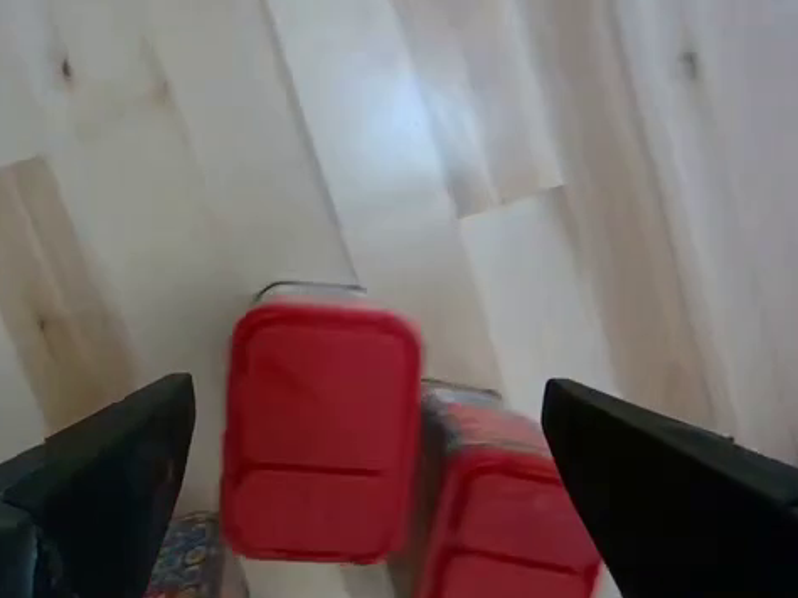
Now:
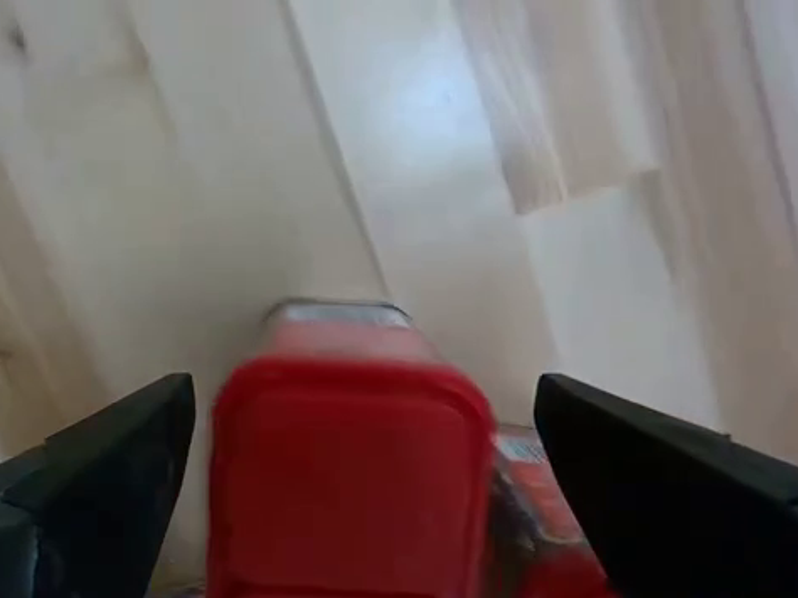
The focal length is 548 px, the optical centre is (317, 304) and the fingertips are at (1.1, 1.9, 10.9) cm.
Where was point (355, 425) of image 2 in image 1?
[329, 351]
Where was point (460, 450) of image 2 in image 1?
[401, 366]
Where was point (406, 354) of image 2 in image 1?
[364, 310]
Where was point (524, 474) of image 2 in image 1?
[455, 410]
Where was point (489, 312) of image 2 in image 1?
[437, 297]
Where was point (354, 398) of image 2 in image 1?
[327, 333]
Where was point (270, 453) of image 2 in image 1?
[269, 371]
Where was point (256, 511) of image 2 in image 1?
[259, 413]
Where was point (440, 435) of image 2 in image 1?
[388, 357]
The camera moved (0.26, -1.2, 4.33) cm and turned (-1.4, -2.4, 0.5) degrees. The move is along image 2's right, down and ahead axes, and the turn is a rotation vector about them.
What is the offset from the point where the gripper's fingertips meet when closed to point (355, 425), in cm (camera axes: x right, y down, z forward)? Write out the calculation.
Same point in image 1: (329, 351)
Lens distortion: small
Without the rotation = (329, 351) rotated by (1.4, 2.4, -0.5) degrees = (352, 337)
Parallax in y = 337 - 425 = -88 px
Pixels from centre = 337 - 304 = 33 px
Depth = (focal length * move down - pixels from centre * move ahead) / parallax = (548 * (-1.2) - 33 * 4.33) / (-88) = (-657.6 - 142.89) / (-88) = -800.49 / (-88) = 9.1 cm
Right of the camera = (x - centre x) * depth / focal length = (355 - 317) * 9.1 / 548 = 0.6 cm
Down from the camera = (y - centre y) * depth / focal length = (425 - 304) * 9.1 / 548 = 2.0 cm
From the fingertips = (right, down, depth) - fingertips = (0.6, 2.0, 9.1) - (1.1, 1.9, 10.9) = (-0.5, 0.1, -1.8) cm
Between the fingers? yes
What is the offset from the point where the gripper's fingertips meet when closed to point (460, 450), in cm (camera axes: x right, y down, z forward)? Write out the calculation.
Same point in image 1: (401, 366)
Lens distortion: small
Without the rotation = (401, 366) rotated by (1.4, 2.4, -0.5) degrees = (425, 352)
Parallax in y = 352 - 450 = -98 px
Pixels from centre = 352 - 304 = 48 px
Depth = (focal length * move down - pixels from centre * move ahead) / parallax = (548 * (-1.2) - 48 * 4.33) / (-98) = (-657.6 - 207.84) / (-98) = -865.44 / (-98) = 8.8 cm
Right of the camera = (x - centre x) * depth / focal length = (460 - 317) * 8.8 / 548 = 2.3 cm
Down from the camera = (y - centre y) * depth / focal length = (450 - 304) * 8.8 / 548 = 2.3 cm
From the fingertips = (right, down, depth) - fingertips = (2.3, 2.3, 8.8) - (1.1, 1.9, 10.9) = (1.2, 0.4, -2.1) cm
Between the fingers? yes
